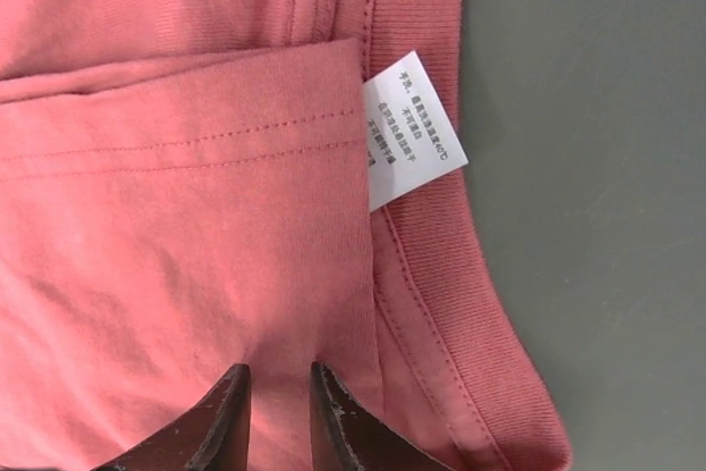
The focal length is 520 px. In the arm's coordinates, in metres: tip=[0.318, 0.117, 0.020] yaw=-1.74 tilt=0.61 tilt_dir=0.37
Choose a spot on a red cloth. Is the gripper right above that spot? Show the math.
Red cloth: at (120, 188)
Going straight down, the gripper lands at: (280, 373)
Error right in the picture ≈ -0.046 m
Error up in the picture ≈ 0.050 m
Picture right, in the arm's axes = (cos(yaw), sin(yaw)) = (cos(-1.74), sin(-1.74)) = (-0.168, -0.986)
Picture up, in the arm's axes = (-sin(yaw), cos(yaw)) = (0.986, -0.168)
Move = error right × picture right + error up × picture up = -0.046 × (-0.168, -0.986) + 0.050 × (0.986, -0.168) = (0.057, 0.037) m
Target = tip + move = (0.318, 0.117) + (0.057, 0.037) = (0.375, 0.154) m
Distance to move = √(0.057² + 0.037²) = 0.068 m
Lined up (within 0.02 m)? 0.068 ≥ 0.02, so no
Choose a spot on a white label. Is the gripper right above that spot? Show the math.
White label: at (414, 144)
Going straight down, the gripper lands at: (280, 373)
Error right in the picture ≈ 0.032 m
Error up in the picture ≈ 0.064 m
Picture right, in the arm's axes = (cos(yaw), sin(yaw)) = (cos(-1.74), sin(-1.74)) = (-0.168, -0.986)
Picture up, in the arm's axes = (-sin(yaw), cos(yaw)) = (0.986, -0.168)
Move = error right × picture right + error up × picture up = 0.032 × (-0.168, -0.986) + 0.064 × (0.986, -0.168) = (0.058, -0.042) m
Target = tip + move = (0.318, 0.117) + (0.058, -0.042) = (0.376, 0.075) m
Distance to move = √(0.058² + (-0.042)²) = 0.072 m
Lined up (within 0.02 m)? 0.072 ≥ 0.02, so no
